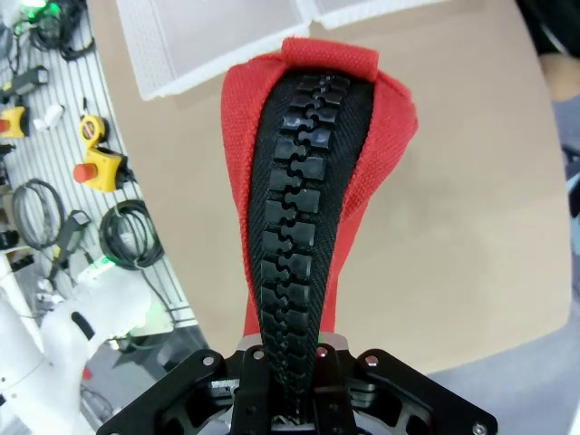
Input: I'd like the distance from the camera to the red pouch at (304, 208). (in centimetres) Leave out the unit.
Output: 7.2
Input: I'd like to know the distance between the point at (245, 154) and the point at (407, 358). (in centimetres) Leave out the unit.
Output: 47.5
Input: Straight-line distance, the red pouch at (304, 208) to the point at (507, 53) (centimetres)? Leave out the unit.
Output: 41.8
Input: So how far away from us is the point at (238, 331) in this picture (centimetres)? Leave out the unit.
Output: 49.8
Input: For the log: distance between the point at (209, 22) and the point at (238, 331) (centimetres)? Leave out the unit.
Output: 45.6
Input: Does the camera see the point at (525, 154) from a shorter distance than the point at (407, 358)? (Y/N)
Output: Y
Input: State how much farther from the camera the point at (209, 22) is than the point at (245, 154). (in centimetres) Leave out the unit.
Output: 29.3
